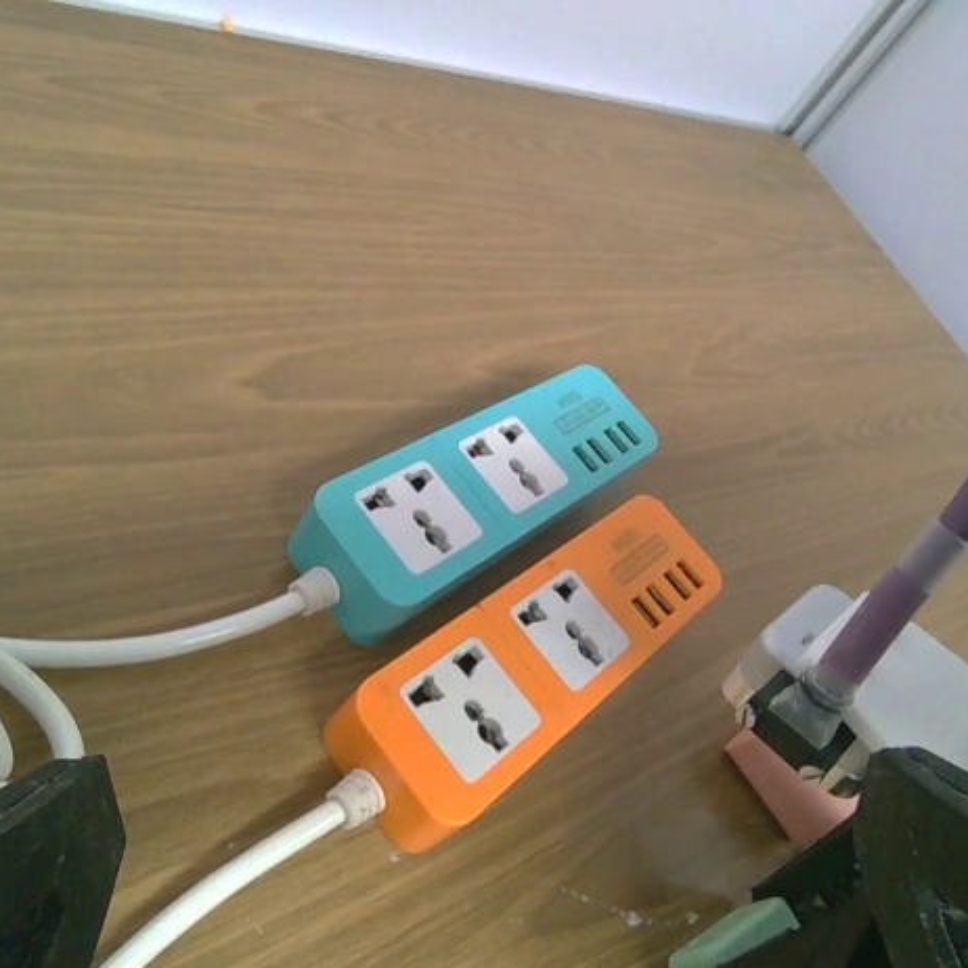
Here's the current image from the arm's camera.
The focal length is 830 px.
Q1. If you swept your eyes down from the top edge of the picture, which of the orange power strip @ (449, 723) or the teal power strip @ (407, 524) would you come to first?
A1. The teal power strip

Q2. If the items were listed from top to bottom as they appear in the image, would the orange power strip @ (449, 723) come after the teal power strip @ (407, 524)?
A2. Yes

